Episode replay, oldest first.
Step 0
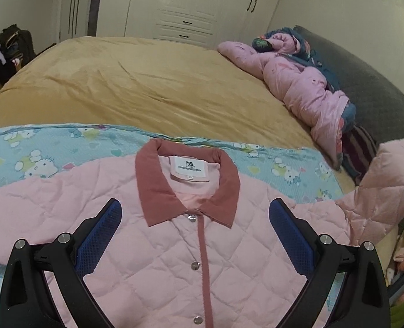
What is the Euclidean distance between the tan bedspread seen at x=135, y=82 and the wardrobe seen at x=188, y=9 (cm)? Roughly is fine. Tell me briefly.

I'd say 194cm.

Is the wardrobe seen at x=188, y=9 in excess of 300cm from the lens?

no

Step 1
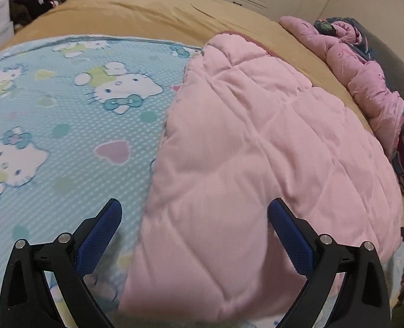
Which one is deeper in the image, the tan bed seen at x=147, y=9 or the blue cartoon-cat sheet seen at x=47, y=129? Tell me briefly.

The tan bed is more distant.

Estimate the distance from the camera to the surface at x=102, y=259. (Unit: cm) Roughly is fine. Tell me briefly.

Looks like 12cm.

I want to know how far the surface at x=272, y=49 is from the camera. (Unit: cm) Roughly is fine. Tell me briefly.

About 51cm from the camera.

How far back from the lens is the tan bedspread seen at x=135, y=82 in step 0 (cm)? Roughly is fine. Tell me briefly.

Around 63cm.

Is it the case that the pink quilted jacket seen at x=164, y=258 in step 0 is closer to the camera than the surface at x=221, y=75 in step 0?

yes

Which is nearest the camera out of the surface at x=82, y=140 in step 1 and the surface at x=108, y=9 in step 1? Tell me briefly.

That's the surface at x=82, y=140 in step 1.

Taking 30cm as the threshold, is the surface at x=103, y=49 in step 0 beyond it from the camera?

yes

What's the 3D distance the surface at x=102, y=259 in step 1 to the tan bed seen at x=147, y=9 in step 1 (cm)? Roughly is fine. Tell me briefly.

Just about 65cm.

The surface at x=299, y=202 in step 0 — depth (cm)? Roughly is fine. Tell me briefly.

Around 47cm.

